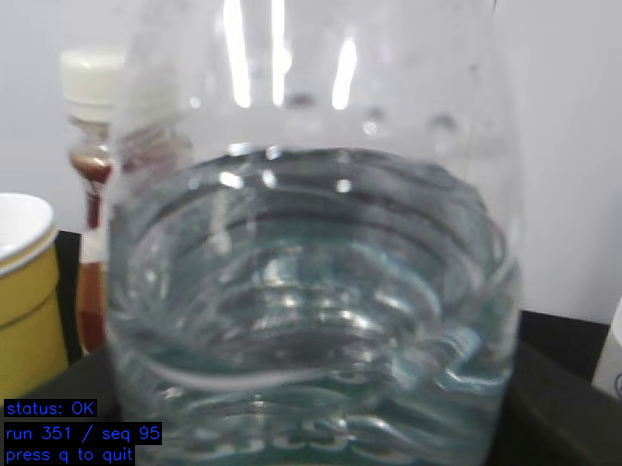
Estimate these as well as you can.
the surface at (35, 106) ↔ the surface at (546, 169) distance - 33 centimetres
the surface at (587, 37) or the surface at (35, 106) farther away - the surface at (35, 106)
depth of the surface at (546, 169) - 26 centimetres
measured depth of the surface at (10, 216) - 20 centimetres
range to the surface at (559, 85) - 24 centimetres
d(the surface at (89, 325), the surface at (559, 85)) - 24 centimetres
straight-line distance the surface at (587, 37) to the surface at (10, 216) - 27 centimetres
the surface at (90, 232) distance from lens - 15 centimetres
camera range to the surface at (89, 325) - 16 centimetres
